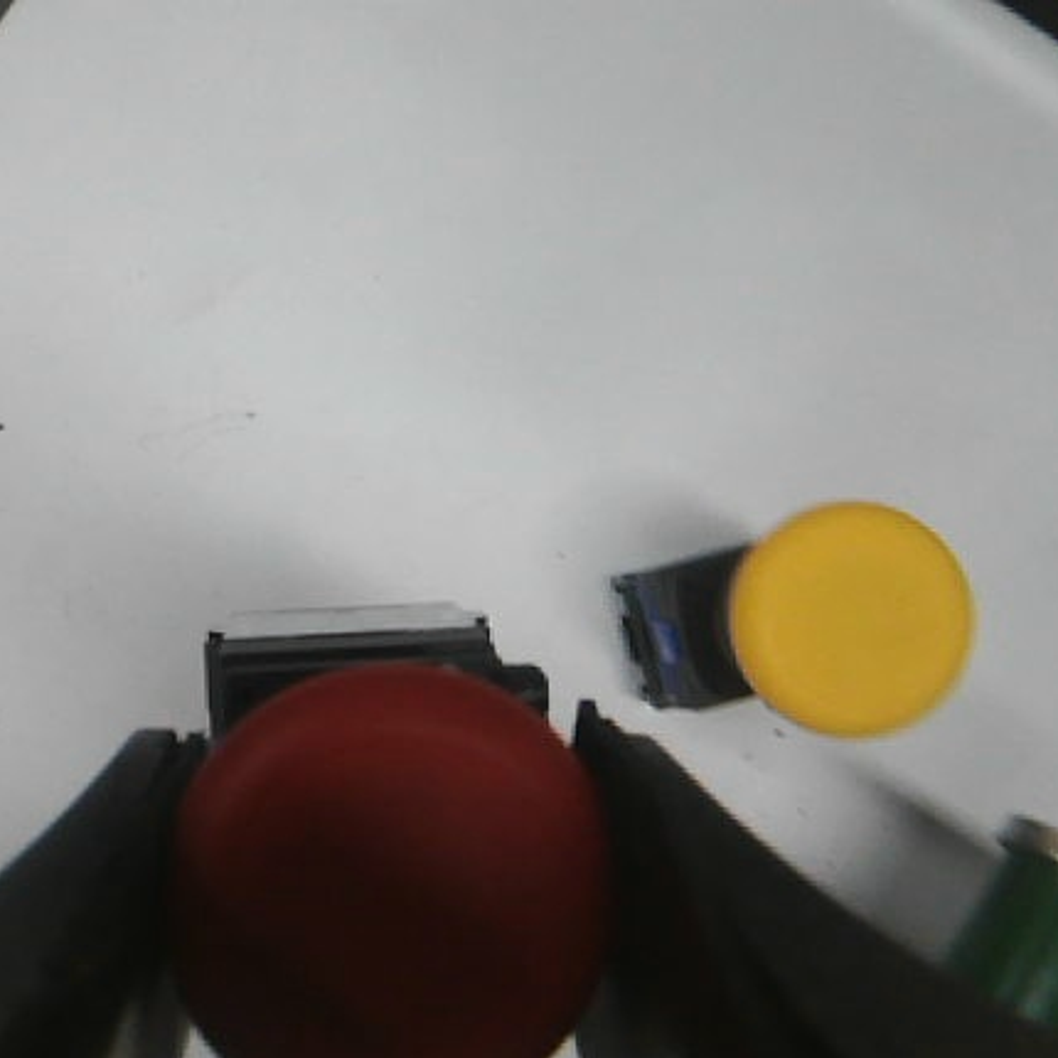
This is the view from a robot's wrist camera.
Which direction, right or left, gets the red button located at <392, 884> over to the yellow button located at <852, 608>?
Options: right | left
right
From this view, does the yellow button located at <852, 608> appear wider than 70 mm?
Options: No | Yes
No
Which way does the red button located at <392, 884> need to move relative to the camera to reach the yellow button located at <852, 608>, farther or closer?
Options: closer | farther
farther
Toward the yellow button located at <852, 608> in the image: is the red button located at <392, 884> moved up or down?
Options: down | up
up
